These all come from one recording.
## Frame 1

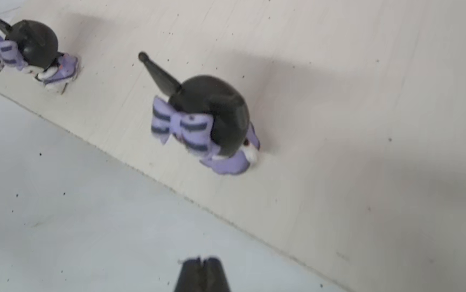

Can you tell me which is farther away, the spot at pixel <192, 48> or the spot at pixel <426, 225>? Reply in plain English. Of the spot at pixel <192, 48> and the spot at pixel <426, 225>, the one sitting further away is the spot at pixel <192, 48>.
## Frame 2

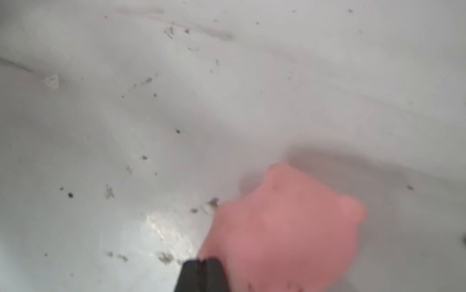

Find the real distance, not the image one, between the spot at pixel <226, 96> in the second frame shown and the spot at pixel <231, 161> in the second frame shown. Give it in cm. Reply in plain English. Measured point to point, the spot at pixel <226, 96> in the second frame shown and the spot at pixel <231, 161> in the second frame shown are 2.1 centimetres apart.
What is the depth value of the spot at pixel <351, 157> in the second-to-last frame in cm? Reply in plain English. The distance from the camera to the spot at pixel <351, 157> in the second-to-last frame is 17.5 centimetres.
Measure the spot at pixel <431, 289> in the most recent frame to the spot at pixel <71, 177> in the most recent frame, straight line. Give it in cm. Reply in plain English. As the crow flies, the spot at pixel <431, 289> in the most recent frame to the spot at pixel <71, 177> in the most recent frame is 12.3 centimetres.
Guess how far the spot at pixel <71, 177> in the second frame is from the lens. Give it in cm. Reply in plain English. In camera coordinates, the spot at pixel <71, 177> in the second frame has a depth of 13.7 centimetres.
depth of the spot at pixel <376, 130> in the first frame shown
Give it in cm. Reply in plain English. The camera is separated from the spot at pixel <376, 130> in the first frame shown by 17.6 centimetres.
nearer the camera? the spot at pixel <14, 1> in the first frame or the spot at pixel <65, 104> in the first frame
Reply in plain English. Measured from the camera, the closer of the spot at pixel <14, 1> in the first frame and the spot at pixel <65, 104> in the first frame is the spot at pixel <65, 104> in the first frame.
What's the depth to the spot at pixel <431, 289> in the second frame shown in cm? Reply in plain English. Looking through the camera, the spot at pixel <431, 289> in the second frame shown is about 12.2 centimetres away.
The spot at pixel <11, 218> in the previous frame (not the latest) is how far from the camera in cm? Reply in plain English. The scene depth at the spot at pixel <11, 218> in the previous frame (not the latest) is 30.7 centimetres.
